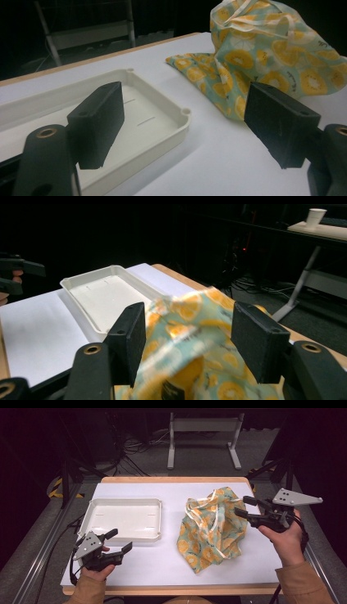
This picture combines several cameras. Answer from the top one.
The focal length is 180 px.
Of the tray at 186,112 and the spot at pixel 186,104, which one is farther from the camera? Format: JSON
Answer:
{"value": "spot at pixel 186,104"}
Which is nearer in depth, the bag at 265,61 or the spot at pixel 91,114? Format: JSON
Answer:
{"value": "spot at pixel 91,114"}
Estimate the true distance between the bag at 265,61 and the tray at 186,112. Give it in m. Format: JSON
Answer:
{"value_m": 0.149}
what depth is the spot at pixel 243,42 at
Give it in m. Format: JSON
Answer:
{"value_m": 0.283}
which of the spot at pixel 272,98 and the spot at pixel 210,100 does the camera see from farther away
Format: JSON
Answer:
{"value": "spot at pixel 210,100"}
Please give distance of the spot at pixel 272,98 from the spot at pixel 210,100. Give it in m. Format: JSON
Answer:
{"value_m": 0.277}
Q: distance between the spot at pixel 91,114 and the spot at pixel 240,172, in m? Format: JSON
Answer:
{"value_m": 0.226}
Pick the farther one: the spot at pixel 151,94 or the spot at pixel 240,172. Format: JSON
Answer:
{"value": "spot at pixel 151,94"}
